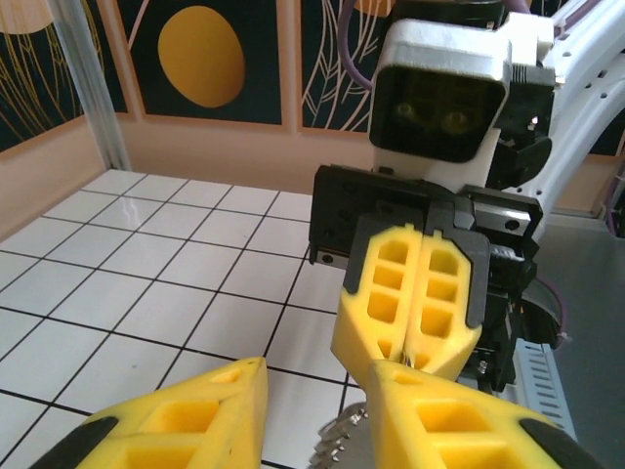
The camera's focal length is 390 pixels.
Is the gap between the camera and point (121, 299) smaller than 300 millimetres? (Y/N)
N
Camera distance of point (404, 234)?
152 millimetres
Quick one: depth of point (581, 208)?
695 millimetres
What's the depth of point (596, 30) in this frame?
301 millimetres
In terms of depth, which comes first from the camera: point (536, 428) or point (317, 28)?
point (536, 428)
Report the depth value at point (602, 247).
622 millimetres
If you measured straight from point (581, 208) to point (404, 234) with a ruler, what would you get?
710 millimetres
